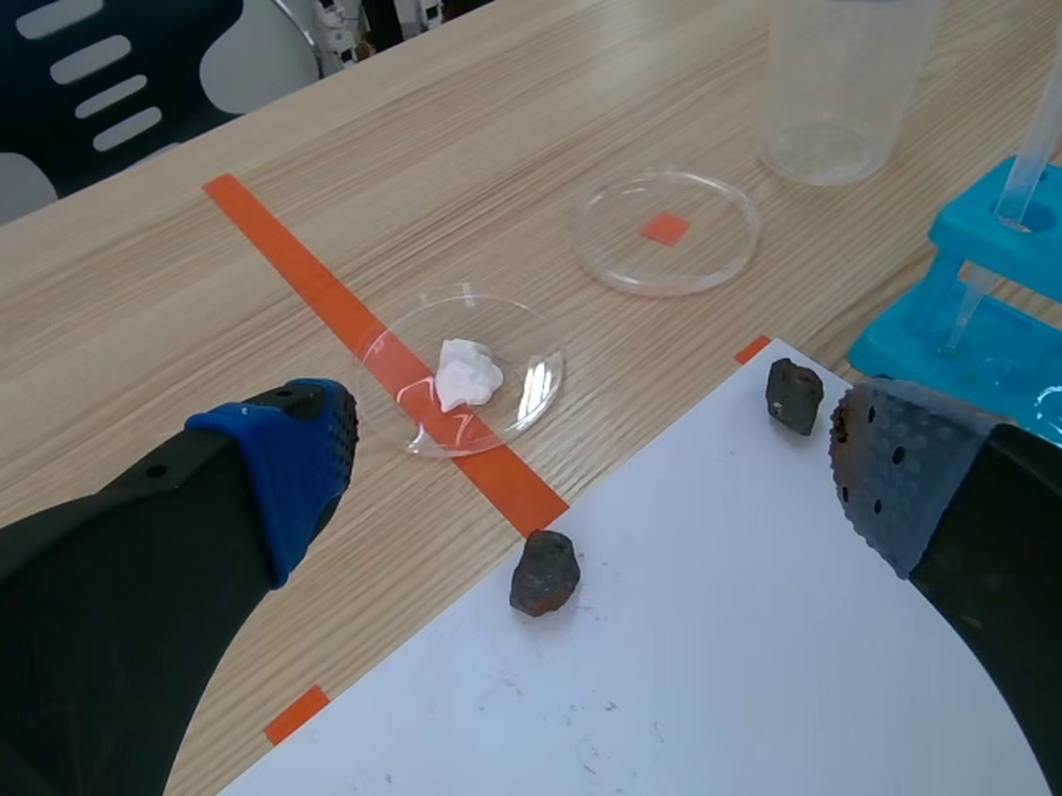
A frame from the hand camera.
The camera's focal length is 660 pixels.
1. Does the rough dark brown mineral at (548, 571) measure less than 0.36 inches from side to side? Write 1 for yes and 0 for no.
0
